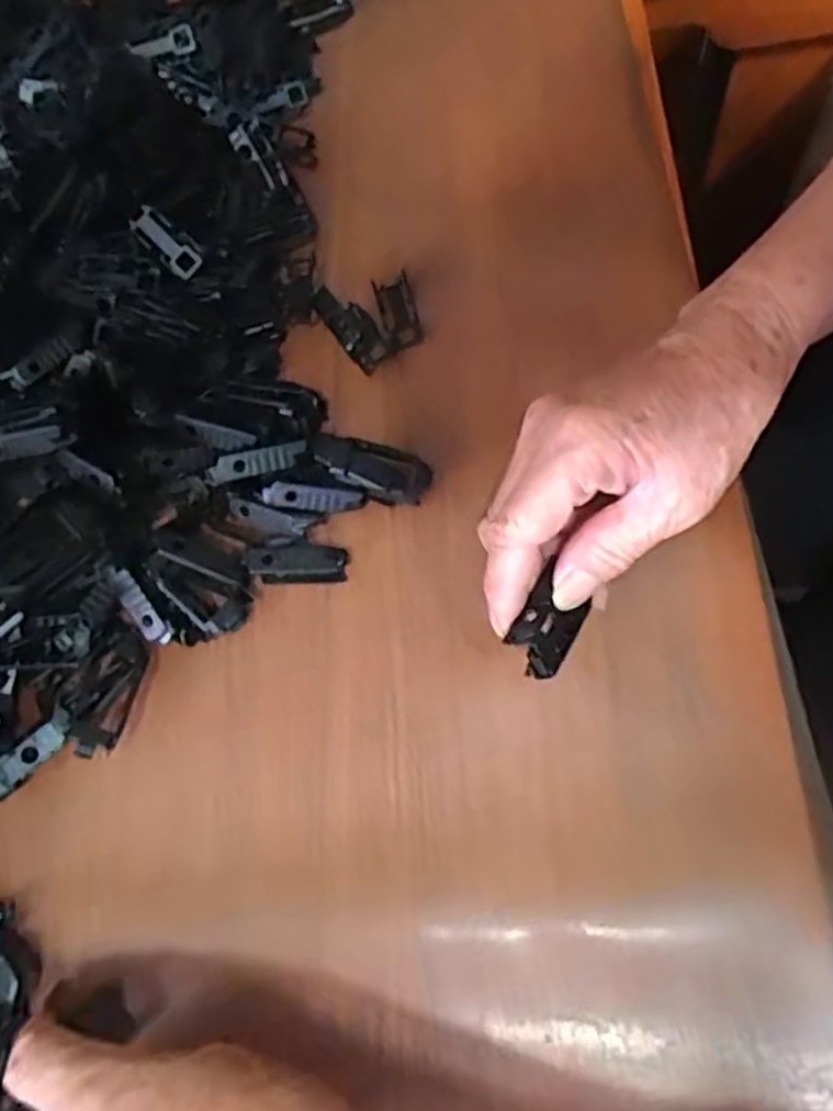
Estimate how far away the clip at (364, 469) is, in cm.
36.3
